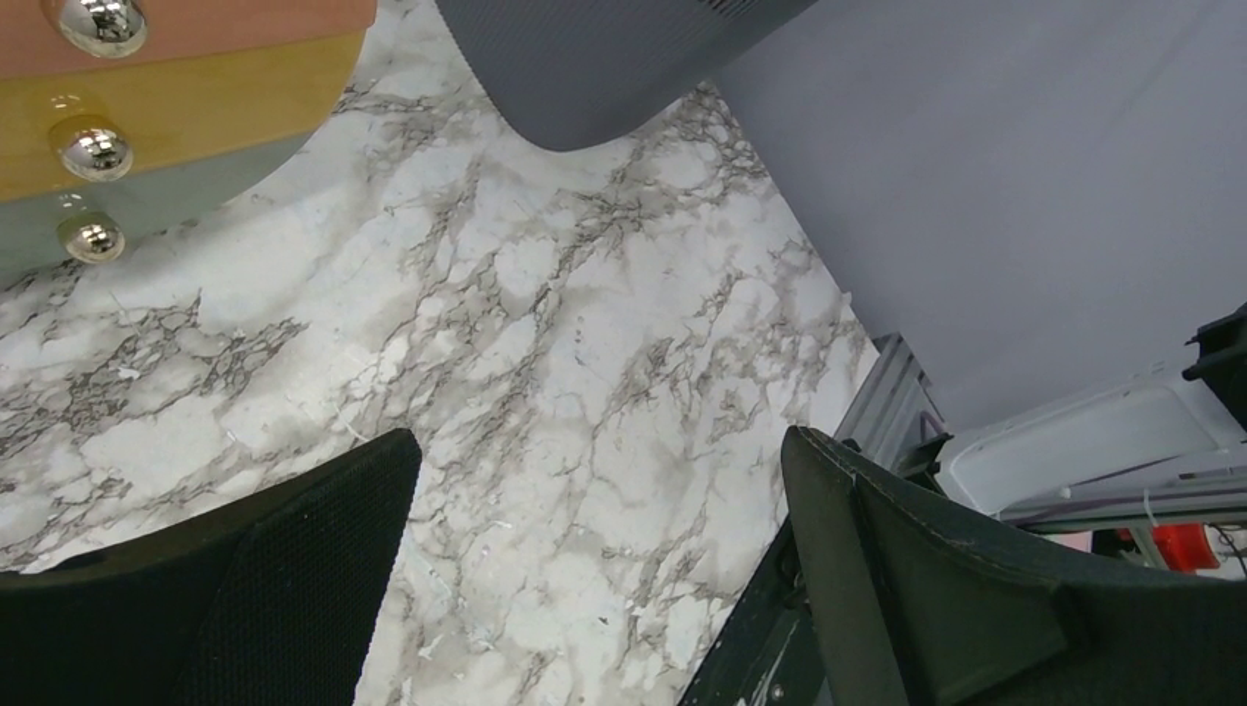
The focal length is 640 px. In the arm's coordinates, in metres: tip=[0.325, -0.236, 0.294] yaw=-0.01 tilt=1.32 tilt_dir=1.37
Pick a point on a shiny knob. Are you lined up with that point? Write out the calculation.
Shiny knob: pixel (88, 234)
Spot straight below the gripper: (310, 542)
Offset right in the picture: about -0.126 m
Offset up in the picture: about 0.119 m
Picture right, in the arm's axes = (cos(yaw), sin(yaw)) = (cos(-0.01), sin(-0.01)) = (1.000, -0.010)
Picture up, in the arm's axes = (-sin(yaw), cos(yaw)) = (0.010, 1.000)
Move = offset right * picture right + offset up * picture up = -0.126 * (1.000, -0.010) + 0.119 * (0.010, 1.000) = (-0.125, 0.120) m
New position = tip + move = (0.325, -0.236) + (-0.125, 0.120) = (0.200, -0.116) m
Length of the move = sqrt((-0.125)^2 + 0.120^2) = 0.173 m
Lined up (within 0.02 m)? 0.173 >= 0.02, so no
